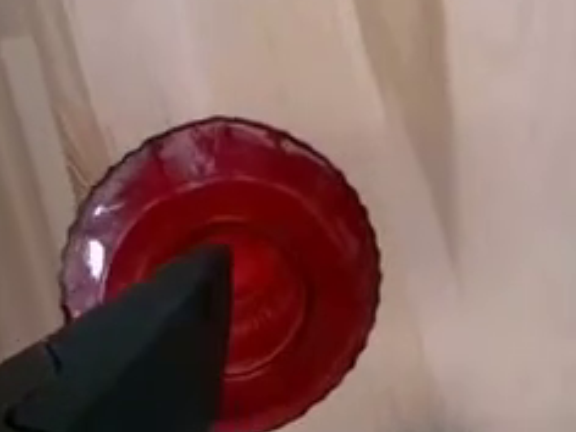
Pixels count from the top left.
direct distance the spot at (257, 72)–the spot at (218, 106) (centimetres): 1.6
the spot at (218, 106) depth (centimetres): 23.6
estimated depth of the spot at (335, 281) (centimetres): 11.9
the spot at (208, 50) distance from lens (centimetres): 23.5
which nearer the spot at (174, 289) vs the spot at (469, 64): spot at (174, 289)
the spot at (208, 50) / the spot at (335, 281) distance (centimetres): 13.3
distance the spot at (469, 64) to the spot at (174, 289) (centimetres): 17.9
